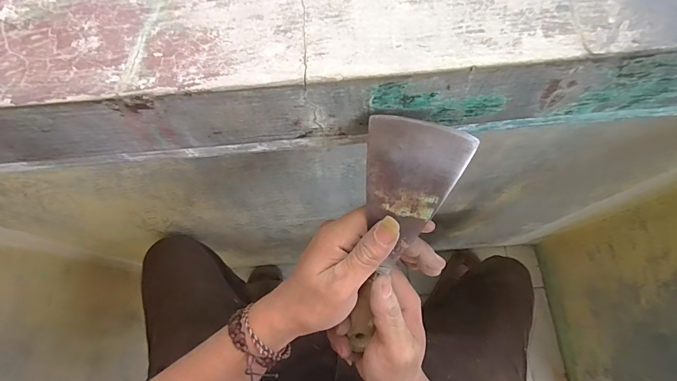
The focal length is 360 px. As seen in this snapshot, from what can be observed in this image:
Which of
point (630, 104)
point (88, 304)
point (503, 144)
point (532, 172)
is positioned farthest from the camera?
point (88, 304)

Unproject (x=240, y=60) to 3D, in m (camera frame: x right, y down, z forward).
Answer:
(-0.053, -0.070, 0.196)

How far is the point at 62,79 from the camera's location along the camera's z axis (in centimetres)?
19.4

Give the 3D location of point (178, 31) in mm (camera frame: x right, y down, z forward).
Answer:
(-89, -89, 203)

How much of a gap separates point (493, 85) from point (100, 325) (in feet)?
2.627

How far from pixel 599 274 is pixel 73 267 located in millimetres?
1067

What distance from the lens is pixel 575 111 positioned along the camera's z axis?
0.250 m

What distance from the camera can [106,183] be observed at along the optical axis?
15.76 inches

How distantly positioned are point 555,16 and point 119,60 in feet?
0.792

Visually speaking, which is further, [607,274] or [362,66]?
[607,274]

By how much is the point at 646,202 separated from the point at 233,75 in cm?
79.0

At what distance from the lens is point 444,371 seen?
48.0cm

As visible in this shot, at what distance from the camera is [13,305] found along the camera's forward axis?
559 mm

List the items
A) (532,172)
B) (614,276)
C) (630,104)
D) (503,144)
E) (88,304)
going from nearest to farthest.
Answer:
(630,104) < (503,144) < (532,172) < (88,304) < (614,276)

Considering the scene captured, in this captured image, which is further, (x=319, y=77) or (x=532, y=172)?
(x=532, y=172)

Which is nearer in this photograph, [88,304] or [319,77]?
[319,77]

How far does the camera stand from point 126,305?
75.4cm

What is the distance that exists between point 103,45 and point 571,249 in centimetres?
99.3

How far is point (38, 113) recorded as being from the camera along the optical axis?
0.647 ft

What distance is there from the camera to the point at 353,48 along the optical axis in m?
0.198

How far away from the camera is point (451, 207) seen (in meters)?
0.612

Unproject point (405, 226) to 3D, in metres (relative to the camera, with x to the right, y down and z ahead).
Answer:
(0.048, 0.026, 0.259)

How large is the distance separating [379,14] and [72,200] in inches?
16.86
